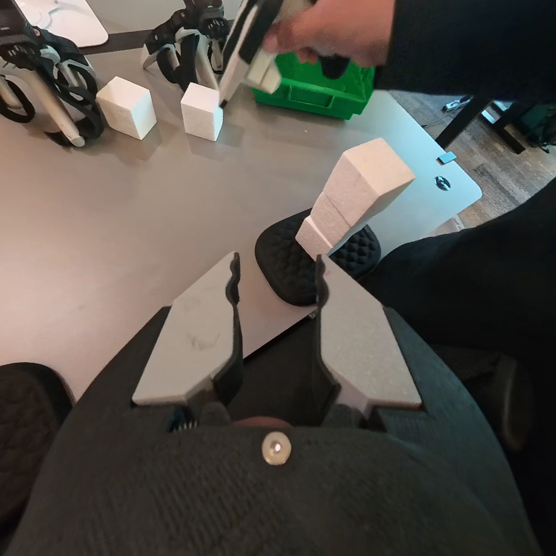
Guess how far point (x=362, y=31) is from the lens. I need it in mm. Close to 242 mm.
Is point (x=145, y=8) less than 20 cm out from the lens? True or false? false
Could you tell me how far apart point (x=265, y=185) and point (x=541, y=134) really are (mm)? Around 2799 mm, point to point.
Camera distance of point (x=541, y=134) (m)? Roughly 1.931 m from the viewpoint.
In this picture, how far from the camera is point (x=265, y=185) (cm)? Somewhere near 38.9 cm.
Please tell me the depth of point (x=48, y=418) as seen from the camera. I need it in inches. Approximately 8.8 in.
